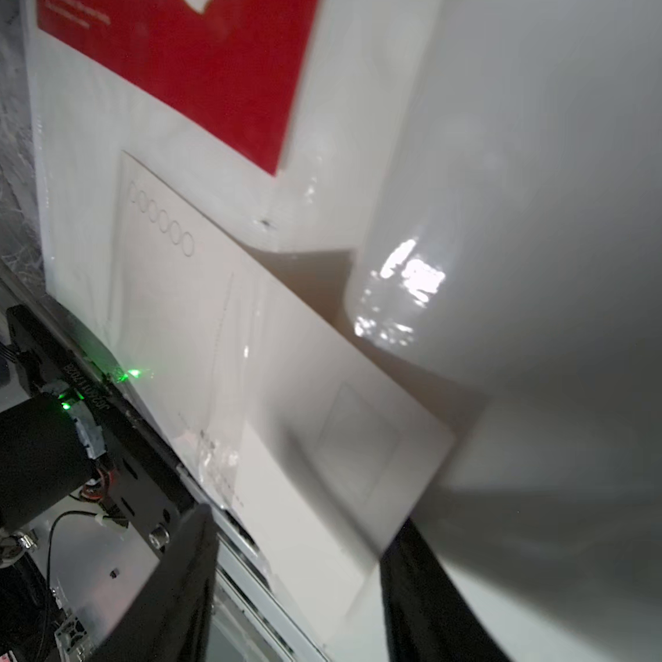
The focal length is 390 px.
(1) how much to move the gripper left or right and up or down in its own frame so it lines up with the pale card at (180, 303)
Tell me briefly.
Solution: Move the gripper 4.4 cm left and 2.6 cm up.
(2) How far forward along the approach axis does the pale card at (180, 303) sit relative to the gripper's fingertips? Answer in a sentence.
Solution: Only counting the approach direction, the pale card at (180, 303) is forward of the fingertip plane by 6.2 cm.
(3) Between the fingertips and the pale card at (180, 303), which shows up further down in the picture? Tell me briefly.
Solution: In the picture, the fingertips appear further down.
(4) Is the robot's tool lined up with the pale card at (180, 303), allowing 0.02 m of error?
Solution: no
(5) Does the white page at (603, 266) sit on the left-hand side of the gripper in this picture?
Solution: no
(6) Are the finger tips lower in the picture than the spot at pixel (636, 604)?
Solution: No.
